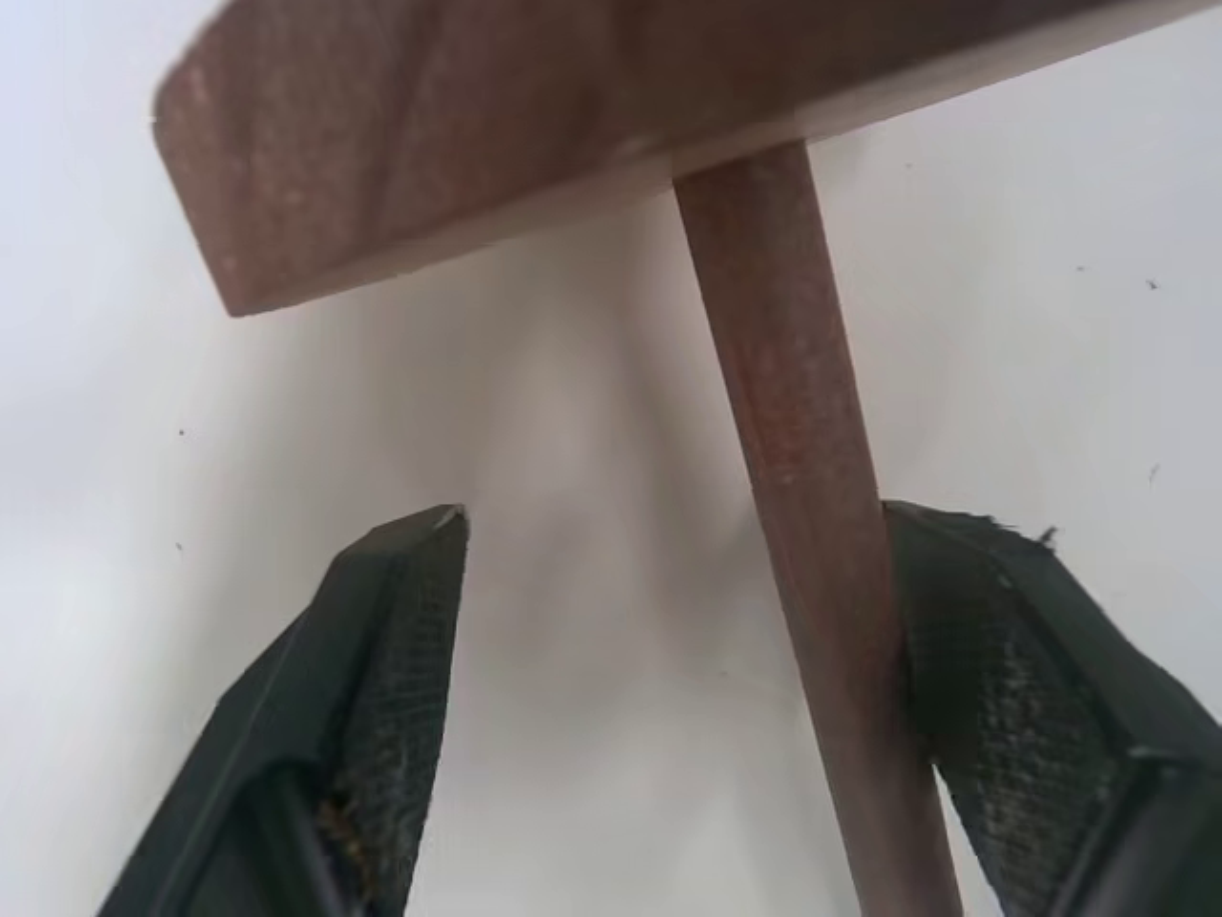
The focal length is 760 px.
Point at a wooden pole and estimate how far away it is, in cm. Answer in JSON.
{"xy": [802, 575], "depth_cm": 8.1}
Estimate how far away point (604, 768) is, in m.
0.12
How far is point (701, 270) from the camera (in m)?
0.08
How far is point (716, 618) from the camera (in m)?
0.13
